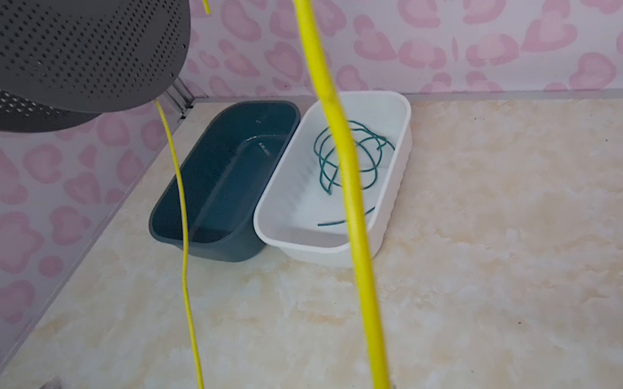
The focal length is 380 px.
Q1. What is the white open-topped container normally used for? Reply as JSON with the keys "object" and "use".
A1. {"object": "white open-topped container", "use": "holding and organising small items"}

Q2. Compute the depth of the white tray at column 388, row 189 in camera coordinates.
A2. 452 millimetres

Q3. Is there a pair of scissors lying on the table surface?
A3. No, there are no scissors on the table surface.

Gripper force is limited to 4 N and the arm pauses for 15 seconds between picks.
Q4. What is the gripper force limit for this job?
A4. The gripper force limit is 4 N.

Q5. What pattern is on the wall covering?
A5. The wall covering has a pattern of pink hearts.

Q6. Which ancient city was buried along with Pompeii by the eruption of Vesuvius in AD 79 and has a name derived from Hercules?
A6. Herculaneum

